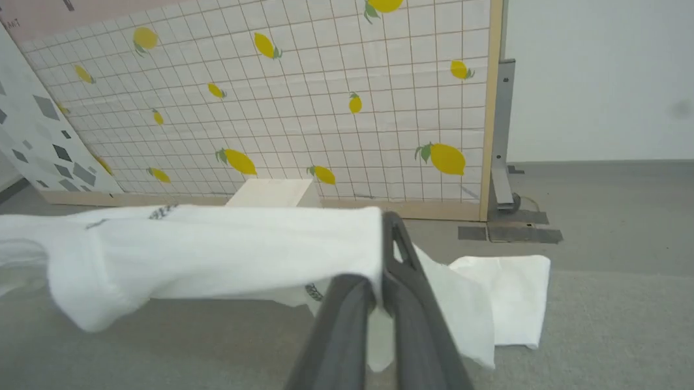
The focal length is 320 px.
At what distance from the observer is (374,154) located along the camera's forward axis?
79.5 cm

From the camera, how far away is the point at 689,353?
0.21 m

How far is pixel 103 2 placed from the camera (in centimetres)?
74.8

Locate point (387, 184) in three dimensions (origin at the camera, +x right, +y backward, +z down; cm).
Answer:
(11.0, -84.2, -2.6)

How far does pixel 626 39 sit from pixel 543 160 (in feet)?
1.12

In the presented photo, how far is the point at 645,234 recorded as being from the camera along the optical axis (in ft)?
2.31

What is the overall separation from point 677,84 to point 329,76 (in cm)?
79.7

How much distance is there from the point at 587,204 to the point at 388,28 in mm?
697

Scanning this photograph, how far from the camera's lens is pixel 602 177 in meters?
0.85

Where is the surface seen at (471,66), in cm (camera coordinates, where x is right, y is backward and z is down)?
(24.3, -60.0, -24.9)

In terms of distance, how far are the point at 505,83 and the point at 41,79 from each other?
1313 millimetres

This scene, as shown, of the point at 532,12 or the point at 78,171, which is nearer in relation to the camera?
the point at 532,12

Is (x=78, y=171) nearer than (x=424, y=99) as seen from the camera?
No

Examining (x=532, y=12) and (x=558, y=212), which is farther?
(x=558, y=212)

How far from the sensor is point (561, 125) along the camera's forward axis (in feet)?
2.61

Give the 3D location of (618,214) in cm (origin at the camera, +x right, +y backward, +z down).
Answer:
(69.8, -76.6, 5.0)

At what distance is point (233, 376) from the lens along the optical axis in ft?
0.87

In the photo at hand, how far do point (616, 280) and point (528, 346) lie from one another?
0.381 feet

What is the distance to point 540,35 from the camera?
68.9 centimetres

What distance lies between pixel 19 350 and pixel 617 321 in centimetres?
57.2

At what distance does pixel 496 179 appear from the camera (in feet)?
2.82

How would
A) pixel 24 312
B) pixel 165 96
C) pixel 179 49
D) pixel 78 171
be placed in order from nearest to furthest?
pixel 24 312, pixel 179 49, pixel 165 96, pixel 78 171

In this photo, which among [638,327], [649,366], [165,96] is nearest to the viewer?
[649,366]
